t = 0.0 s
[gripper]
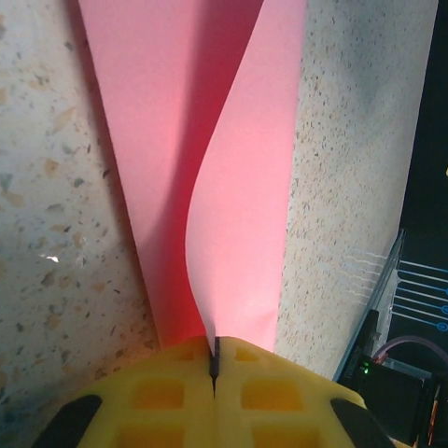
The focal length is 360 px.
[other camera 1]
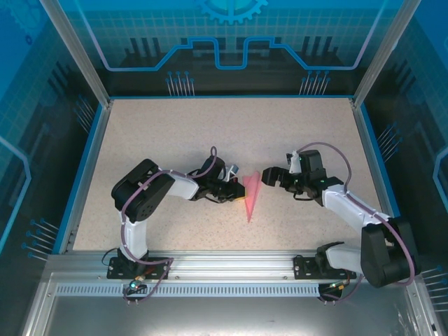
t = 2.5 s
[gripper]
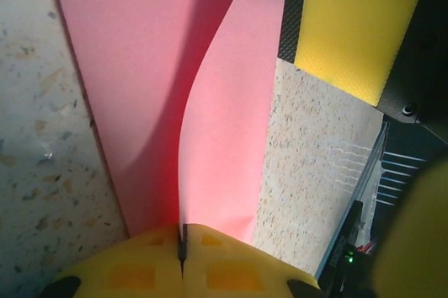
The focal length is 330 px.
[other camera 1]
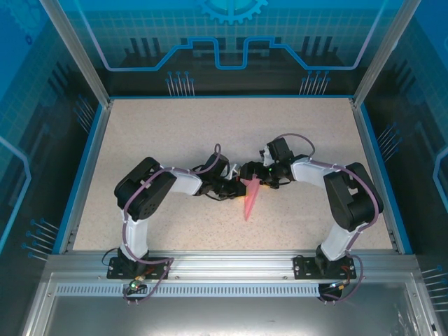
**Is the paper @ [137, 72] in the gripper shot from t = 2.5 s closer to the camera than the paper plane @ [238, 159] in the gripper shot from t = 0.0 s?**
yes

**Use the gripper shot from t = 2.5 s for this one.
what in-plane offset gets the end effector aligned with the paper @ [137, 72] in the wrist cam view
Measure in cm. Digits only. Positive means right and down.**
[-1.0, -5.0]

